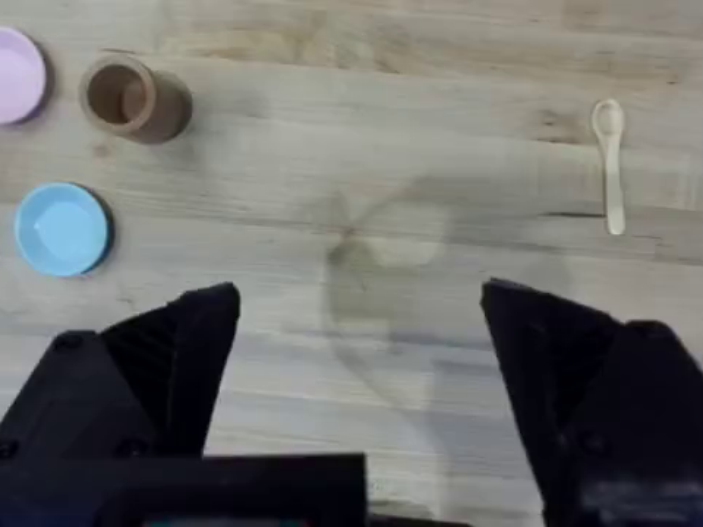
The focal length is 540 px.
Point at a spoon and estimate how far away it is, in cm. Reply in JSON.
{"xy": [608, 122], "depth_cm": 44.2}
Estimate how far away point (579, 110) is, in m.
0.443
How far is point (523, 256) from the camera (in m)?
0.452
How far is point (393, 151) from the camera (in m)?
0.448
